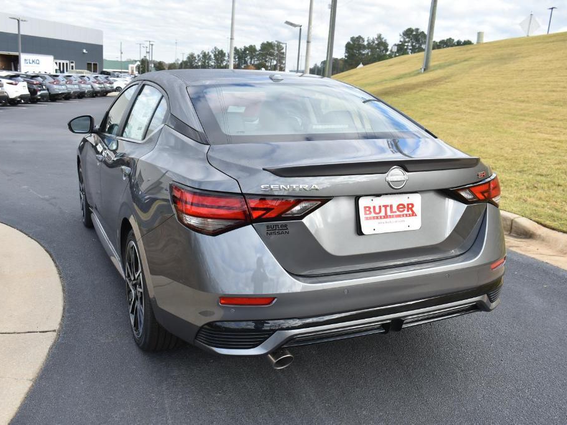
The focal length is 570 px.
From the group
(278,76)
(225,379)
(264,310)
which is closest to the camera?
(264,310)

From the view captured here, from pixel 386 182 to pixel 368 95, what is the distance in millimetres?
1613

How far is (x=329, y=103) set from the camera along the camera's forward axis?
3708 millimetres

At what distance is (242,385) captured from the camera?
3.04m

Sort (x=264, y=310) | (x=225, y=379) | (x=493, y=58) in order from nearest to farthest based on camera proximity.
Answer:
(x=264, y=310) → (x=225, y=379) → (x=493, y=58)

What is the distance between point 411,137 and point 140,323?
190 centimetres

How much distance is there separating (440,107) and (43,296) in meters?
19.1

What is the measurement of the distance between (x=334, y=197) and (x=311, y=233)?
7.4 inches

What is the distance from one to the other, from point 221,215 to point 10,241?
3.58 m

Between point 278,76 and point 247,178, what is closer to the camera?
point 247,178

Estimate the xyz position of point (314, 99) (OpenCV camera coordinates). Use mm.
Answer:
(204, -734, 3714)

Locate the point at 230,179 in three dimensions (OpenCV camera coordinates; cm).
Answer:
(-23, -15, 253)

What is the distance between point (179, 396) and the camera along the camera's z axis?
292cm

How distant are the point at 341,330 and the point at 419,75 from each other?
3498 centimetres

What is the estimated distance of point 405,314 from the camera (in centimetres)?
272

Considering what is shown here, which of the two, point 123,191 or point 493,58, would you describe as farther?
point 493,58

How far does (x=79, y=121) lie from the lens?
193 inches

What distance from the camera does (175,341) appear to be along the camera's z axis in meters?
3.24

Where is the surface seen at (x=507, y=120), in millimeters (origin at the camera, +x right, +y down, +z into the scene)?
(6362, -2629, 16349)

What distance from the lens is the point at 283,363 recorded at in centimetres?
269

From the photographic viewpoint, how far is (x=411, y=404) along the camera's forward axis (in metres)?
2.90

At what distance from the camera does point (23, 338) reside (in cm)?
344

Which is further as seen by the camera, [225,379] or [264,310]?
[225,379]
